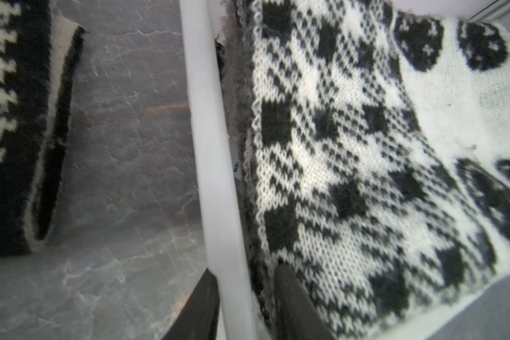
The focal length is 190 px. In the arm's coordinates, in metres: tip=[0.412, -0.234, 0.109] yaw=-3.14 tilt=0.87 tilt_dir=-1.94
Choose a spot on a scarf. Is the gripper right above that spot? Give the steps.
Scarf: pixel (353, 147)
Where the gripper would land: (203, 257)
Error right in the picture ≈ 0.069 m
Error up in the picture ≈ 0.069 m
Picture right, in the arm's axes = (cos(yaw), sin(yaw)) = (cos(-3.14), sin(-3.14)) = (-1.000, -0.002)
Picture up, in the arm's axes = (-sin(yaw), cos(yaw)) = (0.002, -1.000)
Move = error right * picture right + error up * picture up = 0.069 * (-1.000, -0.002) + 0.069 * (0.002, -1.000) = (-0.069, -0.069) m
New position = tip + move = (0.412, -0.234) + (-0.069, -0.069) = (0.343, -0.303) m
Distance to move = sqrt((-0.069)^2 + (-0.069)^2) = 0.098 m
Lined up (within 0.02 m)? 0.098 >= 0.02, so no
